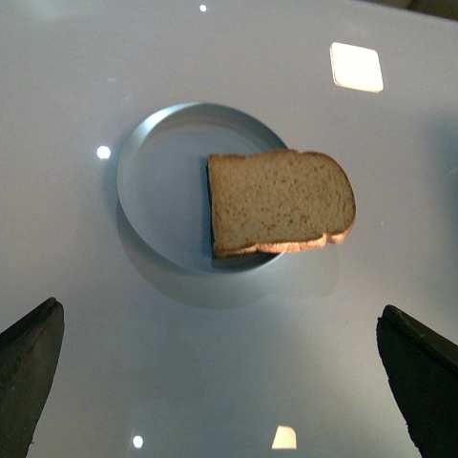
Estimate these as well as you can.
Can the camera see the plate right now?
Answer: Yes.
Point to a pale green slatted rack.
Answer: Can't see any pale green slatted rack.
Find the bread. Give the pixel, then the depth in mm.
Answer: x=280, y=200, 379 millimetres
